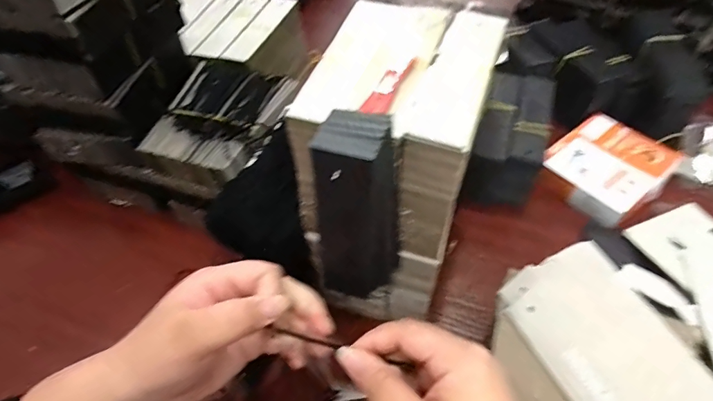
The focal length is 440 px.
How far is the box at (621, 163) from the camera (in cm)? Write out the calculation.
Opposite edges: (562, 137), (656, 197)
Real size ≈ 11.7 cm
Apparent size = √((656 - 562)² + (197 - 137)²) = 112 px
Depth = focal length × real size / apparent size = 440 × 11.7 / 112 = 46.0 cm
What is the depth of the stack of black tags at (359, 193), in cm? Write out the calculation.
Opposite edges: (348, 110), (363, 297)
Real size ≈ 10.7 cm
Apparent size = √((363 - 348)² + (297 - 110)²) = 188 px
Depth = focal length × real size / apparent size = 440 × 10.7 / 188 = 25.0 cm
